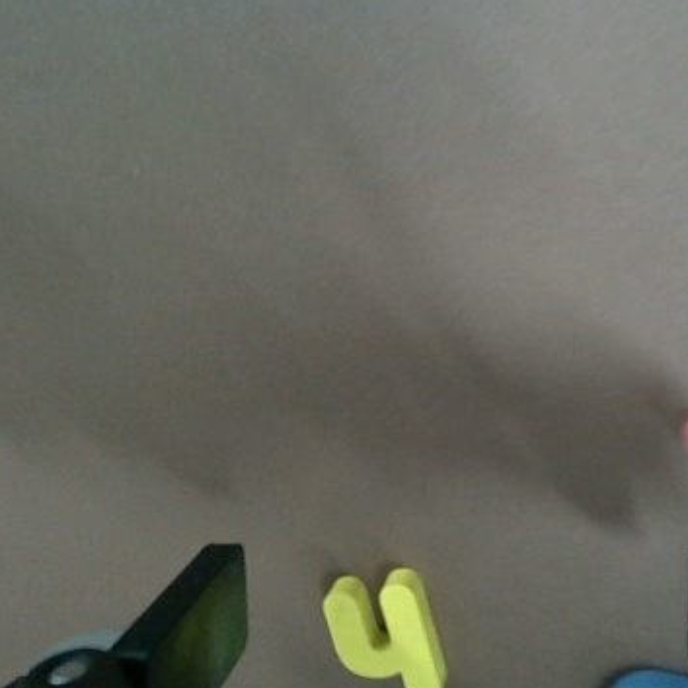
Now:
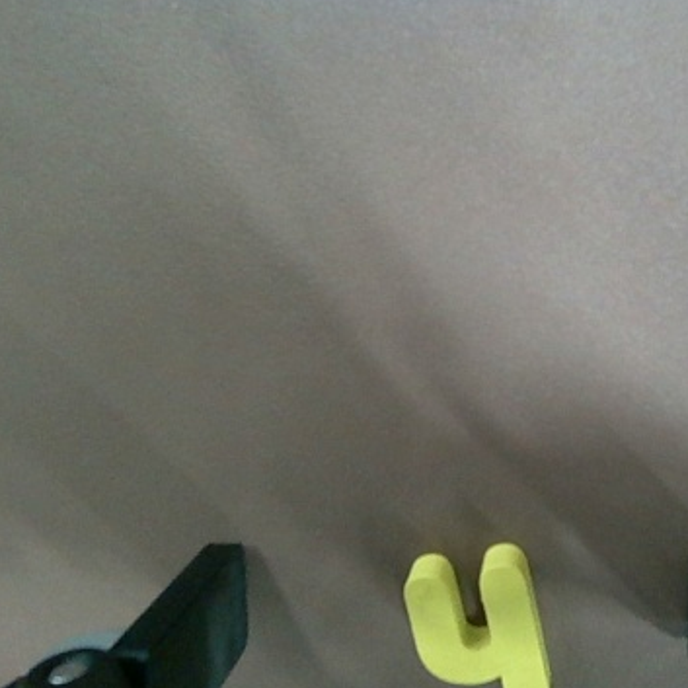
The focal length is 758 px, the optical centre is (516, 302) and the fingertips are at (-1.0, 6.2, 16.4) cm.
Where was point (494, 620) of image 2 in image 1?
[393, 629]
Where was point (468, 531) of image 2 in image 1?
[376, 556]
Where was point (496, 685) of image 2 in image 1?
[397, 679]
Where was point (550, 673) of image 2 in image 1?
[443, 671]
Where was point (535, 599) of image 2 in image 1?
[429, 613]
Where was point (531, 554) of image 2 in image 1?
[426, 577]
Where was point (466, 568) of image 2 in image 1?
[374, 585]
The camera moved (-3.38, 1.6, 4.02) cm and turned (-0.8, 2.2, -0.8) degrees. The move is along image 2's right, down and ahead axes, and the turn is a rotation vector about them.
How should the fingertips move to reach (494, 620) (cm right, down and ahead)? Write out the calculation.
Match in image 1: (393, 629)
Lens distortion: small
With the camera's turn undone = (393, 629) rotated by (0.8, -2.2, 0.8) degrees = (359, 617)
Shift in x = 359 - 494 = -135 px
Pixels from centre = 359 - 516 = -157 px
Depth = (focal length * move right - pixels from centre * move ahead) / shift = (758 * (-3.38) - (-157) * 4.02) / (-135) = (-2562.04 - (-631.14)) / (-135) = -1930.9 / (-135) = 14.3 cm
Right of the camera = (x - centre x) * depth / focal length = (494 - 516) * 14.3 / 758 = -0.4 cm
Down from the camera = (y - centre y) * depth / focal length = (620 - 302) * 14.3 / 758 = 6.0 cm
From the fingertips = (right, down, depth) - fingertips = (-0.4, 6.0, 14.3) - (-1.0, 6.2, 16.4) = (0.6, -0.2, -2.1) cm
Would closing now pinch that exact spot? yes
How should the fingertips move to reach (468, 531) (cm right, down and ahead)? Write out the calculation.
Match in image 1: (376, 556)
Lens distortion: small
With the camera's turn undone = (376, 556) rotated by (0.8, -2.2, 0.8) degrees = (343, 544)
Shift in x = 343 - 468 = -125 px
Pixels from centre = 343 - 516 = -173 px
Depth = (focal length * move right - pixels from centre * move ahead) / shift = (758 * (-3.38) - (-173) * 4.02) / (-125) = (-2562.04 - (-695.46)) / (-125) = -1866.58 / (-125) = 14.9 cm
Right of the camera = (x - centre x) * depth / focal length = (468 - 516) * 14.9 / 758 = -0.9 cm
Down from the camera = (y - centre y) * depth / focal length = (531 - 302) * 14.9 / 758 = 4.5 cm
From the fingertips = (right, down, depth) - fingertips = (-0.9, 4.5, 14.9) - (-1.0, 6.2, 16.4) = (0.1, -1.7, -1.5) cm
Would closing now pinch that exact spot? no
